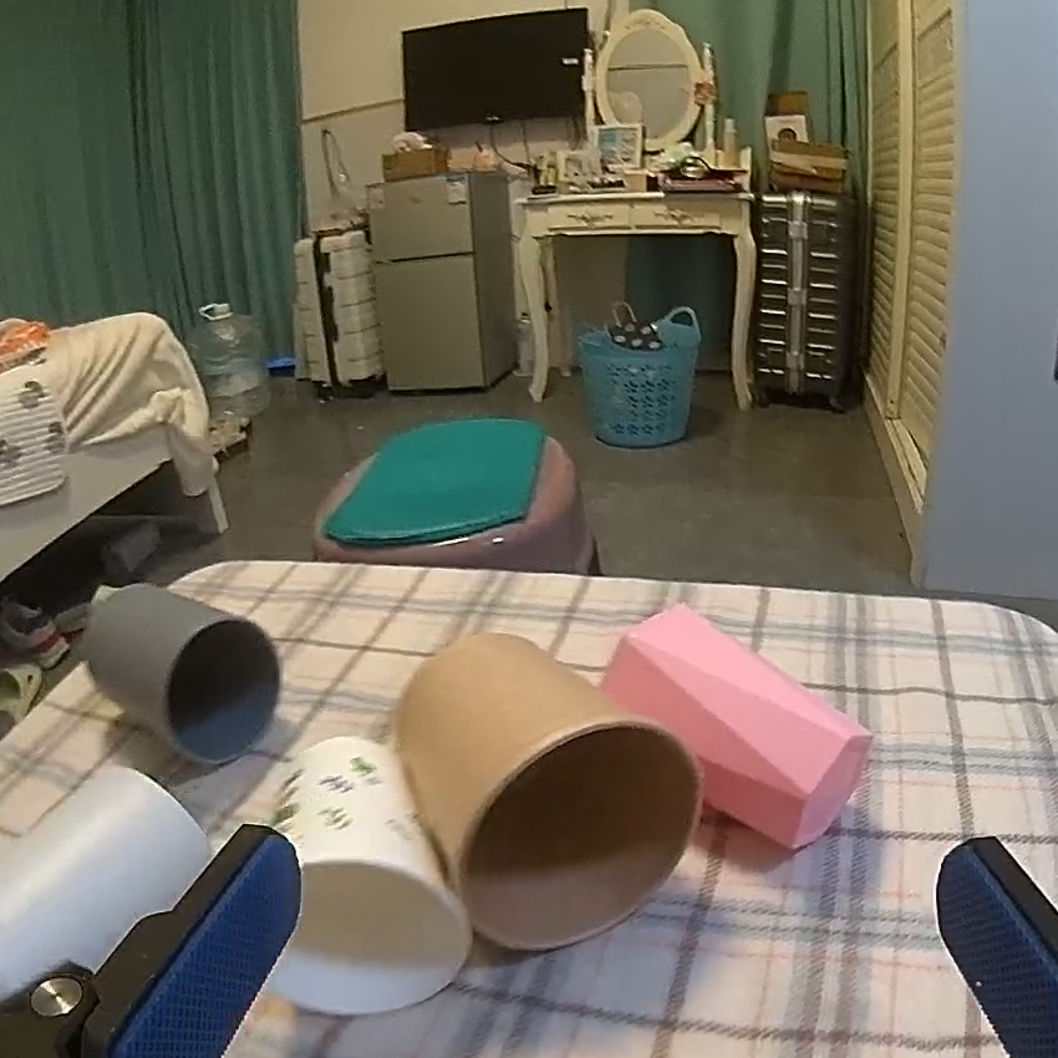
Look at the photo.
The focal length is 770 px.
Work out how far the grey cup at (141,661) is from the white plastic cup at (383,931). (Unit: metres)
The distance is about 0.188 m.
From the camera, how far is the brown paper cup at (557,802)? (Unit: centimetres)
It's about 27.7 cm away.
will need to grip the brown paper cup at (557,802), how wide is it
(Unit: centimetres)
I'd say 7.5 cm.
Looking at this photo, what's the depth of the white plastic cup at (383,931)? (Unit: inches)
The depth is 8.4 in.
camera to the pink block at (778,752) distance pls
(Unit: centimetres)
It's roughly 26.0 cm from the lens.
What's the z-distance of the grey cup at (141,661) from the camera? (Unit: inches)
The grey cup at (141,661) sits about 11.9 in away.
